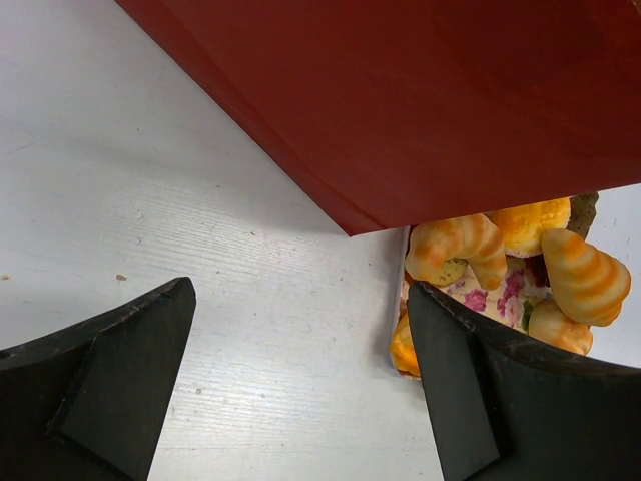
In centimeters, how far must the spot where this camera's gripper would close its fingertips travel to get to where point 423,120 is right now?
12.1

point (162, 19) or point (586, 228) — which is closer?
point (162, 19)

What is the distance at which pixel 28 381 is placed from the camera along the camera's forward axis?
2.46 inches

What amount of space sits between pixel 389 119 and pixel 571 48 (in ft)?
0.323

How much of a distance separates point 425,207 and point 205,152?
178mm

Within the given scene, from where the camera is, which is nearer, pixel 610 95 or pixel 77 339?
pixel 77 339

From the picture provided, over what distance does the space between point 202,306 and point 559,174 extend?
0.255 metres

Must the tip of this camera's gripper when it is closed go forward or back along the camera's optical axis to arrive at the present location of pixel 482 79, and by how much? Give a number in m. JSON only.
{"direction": "forward", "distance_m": 0.019}

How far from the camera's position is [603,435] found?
0.181 feet

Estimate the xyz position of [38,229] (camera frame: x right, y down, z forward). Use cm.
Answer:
(-18.8, -1.0, 26.6)

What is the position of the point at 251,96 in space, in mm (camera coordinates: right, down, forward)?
(-45, -108, 286)

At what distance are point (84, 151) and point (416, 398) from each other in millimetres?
372

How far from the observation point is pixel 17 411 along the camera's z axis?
6.1cm

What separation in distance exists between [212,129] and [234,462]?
0.272 metres

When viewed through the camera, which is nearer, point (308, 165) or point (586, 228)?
point (308, 165)

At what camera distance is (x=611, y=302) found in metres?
0.404

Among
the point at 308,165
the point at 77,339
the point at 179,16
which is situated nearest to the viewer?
the point at 77,339

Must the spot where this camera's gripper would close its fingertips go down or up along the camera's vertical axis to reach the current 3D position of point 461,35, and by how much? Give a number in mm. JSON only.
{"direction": "up", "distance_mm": 101}

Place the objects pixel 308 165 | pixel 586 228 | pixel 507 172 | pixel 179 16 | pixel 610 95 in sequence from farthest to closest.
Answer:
pixel 586 228 > pixel 308 165 > pixel 179 16 > pixel 507 172 > pixel 610 95

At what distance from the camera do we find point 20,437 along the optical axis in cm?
6.3

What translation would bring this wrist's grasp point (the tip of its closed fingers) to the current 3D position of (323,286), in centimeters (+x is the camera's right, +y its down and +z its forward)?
(1.5, 2.1, 21.2)

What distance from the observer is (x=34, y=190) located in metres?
0.266

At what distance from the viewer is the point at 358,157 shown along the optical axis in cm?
27.3

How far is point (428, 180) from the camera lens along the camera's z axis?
0.251 meters

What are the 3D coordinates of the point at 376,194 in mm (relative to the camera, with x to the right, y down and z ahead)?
(47, -37, 296)

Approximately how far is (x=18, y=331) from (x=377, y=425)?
30.8 centimetres

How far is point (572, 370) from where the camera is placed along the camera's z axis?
0.064 meters
